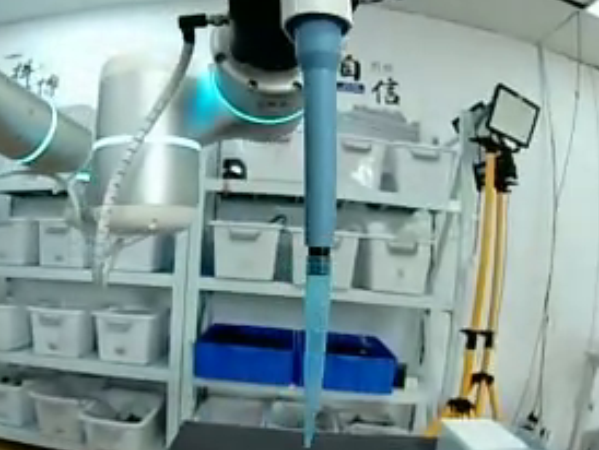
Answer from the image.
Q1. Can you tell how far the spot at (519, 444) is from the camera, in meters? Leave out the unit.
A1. 0.583

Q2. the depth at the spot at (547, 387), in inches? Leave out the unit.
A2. 97.7

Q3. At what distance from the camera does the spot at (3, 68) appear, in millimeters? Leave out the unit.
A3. 2470

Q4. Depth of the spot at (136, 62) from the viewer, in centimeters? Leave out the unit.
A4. 37.6

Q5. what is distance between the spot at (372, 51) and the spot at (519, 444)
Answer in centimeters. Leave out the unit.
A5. 239.5

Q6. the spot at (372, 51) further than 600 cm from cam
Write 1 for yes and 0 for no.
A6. 0

